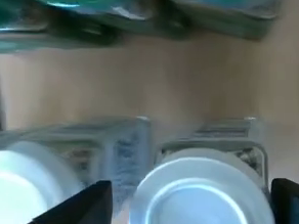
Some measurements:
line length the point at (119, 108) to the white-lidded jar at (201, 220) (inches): 5.1
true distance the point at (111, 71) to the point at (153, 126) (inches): 1.7
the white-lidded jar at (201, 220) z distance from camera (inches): 3.5
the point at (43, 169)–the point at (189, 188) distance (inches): 1.8
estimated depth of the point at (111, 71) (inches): 8.2
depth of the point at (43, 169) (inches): 4.1
